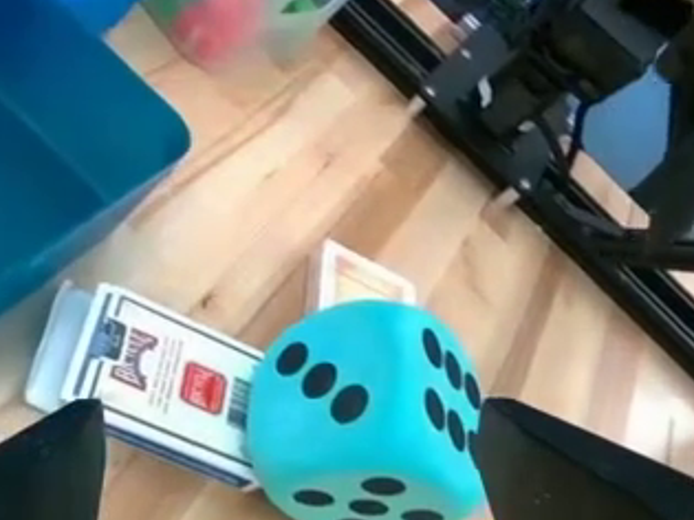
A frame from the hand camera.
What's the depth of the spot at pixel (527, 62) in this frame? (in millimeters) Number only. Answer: 579
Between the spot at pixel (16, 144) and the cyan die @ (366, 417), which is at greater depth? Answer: spot at pixel (16, 144)
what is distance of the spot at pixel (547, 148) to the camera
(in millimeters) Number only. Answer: 655
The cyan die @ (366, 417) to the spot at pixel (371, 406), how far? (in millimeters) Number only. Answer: 5
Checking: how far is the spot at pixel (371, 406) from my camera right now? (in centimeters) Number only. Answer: 27.3
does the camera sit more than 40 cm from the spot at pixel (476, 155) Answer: Yes.
